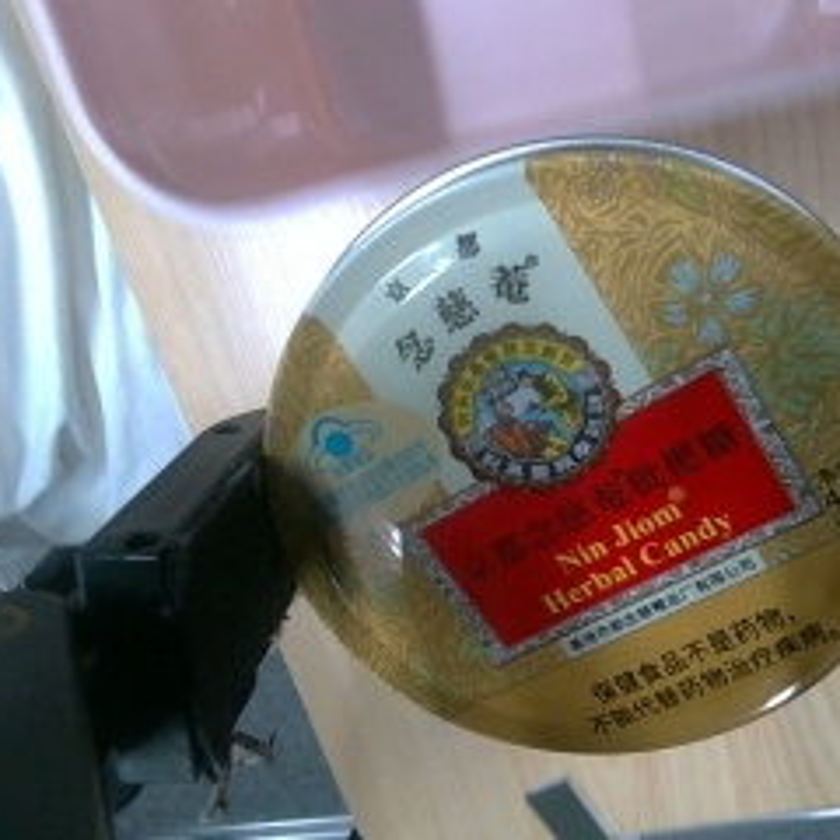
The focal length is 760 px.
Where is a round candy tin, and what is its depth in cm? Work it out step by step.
Pixel: (603, 442)
Endpoints: (434, 712), (768, 186)
Size in the image = sqrt((768 - 434)^2 + (712 - 186)^2) = 623 px
True size: about 6.7 cm
Depth = focal length * true size / size in the image = 760 * 6.7 / 623 = 8.2 cm
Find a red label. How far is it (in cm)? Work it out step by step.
Pixel: (544, 551)
Endpoints: (469, 599), (754, 442)
Size in the image = sqrt((754 - 469)^2 + (599 - 442)^2) = 325 px
True size: about 3.4 cm
Depth = focal length * true size / size in the image = 760 * 3.4 / 325 = 8.0 cm
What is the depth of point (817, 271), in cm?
7.1
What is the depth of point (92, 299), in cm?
28.8
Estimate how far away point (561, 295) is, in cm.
7.3
